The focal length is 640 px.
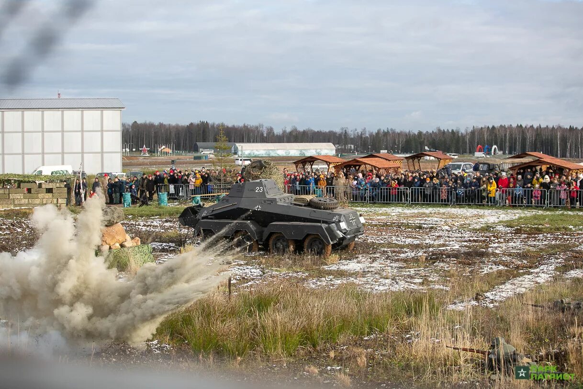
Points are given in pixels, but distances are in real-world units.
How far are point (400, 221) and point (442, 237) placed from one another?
179 inches

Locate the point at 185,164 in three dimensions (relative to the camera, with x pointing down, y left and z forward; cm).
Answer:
(-369, 1308, 7938)

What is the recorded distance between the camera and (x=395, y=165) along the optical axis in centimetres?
4416

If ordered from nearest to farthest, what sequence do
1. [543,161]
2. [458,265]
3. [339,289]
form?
[339,289]
[458,265]
[543,161]

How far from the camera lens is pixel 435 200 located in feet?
104

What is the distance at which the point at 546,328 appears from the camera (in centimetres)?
992

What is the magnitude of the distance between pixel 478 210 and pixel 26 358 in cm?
2341

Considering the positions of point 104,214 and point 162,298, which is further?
point 104,214

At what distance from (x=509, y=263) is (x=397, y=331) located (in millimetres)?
7404

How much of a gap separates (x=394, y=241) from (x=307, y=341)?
11.4 m

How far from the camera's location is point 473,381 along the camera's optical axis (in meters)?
8.23

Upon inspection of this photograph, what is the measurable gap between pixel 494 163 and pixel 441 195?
93.0ft

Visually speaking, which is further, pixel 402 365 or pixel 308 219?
pixel 308 219

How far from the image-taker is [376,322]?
10430mm

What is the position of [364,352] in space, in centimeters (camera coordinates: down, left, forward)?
(228, -106, 931)

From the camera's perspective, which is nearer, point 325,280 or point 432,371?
point 432,371

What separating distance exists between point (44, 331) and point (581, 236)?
17.2m

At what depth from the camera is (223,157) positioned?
47.2m

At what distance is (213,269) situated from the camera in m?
9.52

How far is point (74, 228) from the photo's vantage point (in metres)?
9.80

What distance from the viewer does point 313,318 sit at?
10.1m

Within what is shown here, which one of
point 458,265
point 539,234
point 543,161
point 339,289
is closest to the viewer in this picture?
point 339,289

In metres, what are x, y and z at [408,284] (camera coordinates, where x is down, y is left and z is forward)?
(1.96, -2.54, 14.02)
